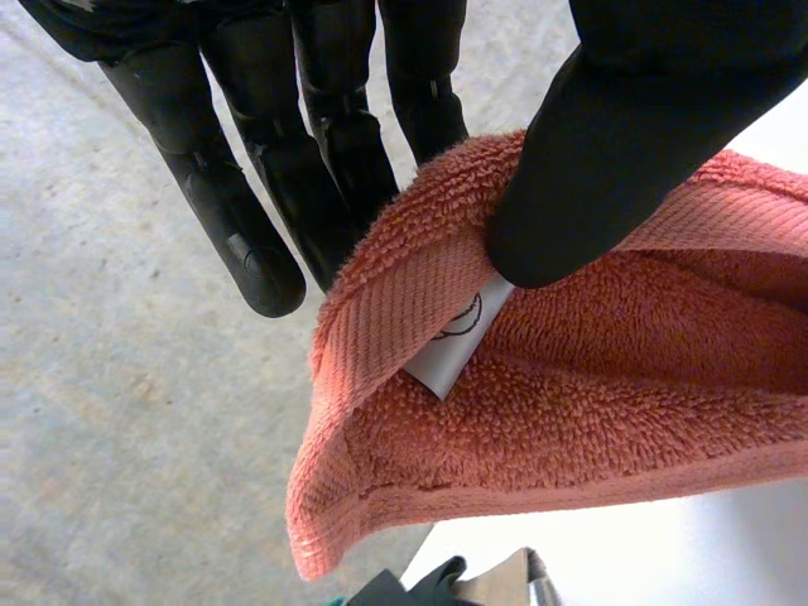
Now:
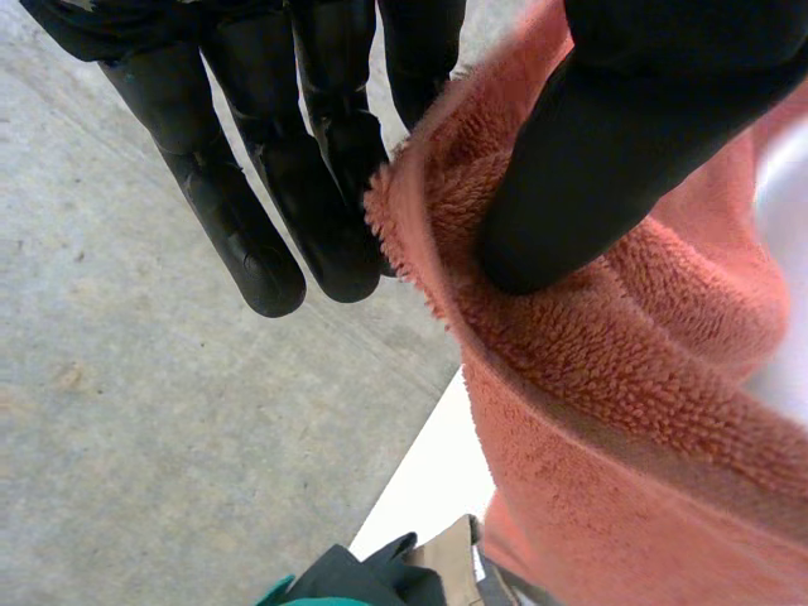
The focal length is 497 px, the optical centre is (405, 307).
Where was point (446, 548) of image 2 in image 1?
[501, 584]
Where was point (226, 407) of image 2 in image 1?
[285, 422]
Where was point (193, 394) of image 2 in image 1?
[255, 408]
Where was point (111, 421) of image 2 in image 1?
[178, 431]
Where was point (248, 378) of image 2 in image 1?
[307, 394]
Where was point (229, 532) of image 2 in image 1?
[285, 547]
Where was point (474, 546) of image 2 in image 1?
[531, 583]
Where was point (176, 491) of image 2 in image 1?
[235, 503]
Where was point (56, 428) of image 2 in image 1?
[129, 436]
